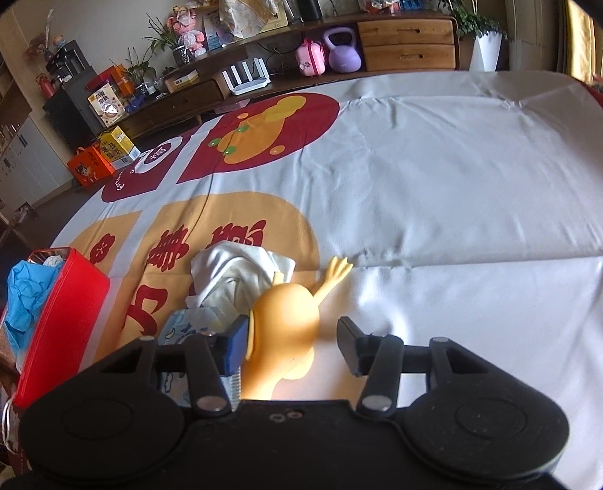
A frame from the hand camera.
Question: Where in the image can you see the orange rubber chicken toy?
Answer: (286, 332)

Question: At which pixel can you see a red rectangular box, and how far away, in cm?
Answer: (63, 323), 20 centimeters

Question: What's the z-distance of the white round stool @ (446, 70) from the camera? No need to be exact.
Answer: no white round stool visible

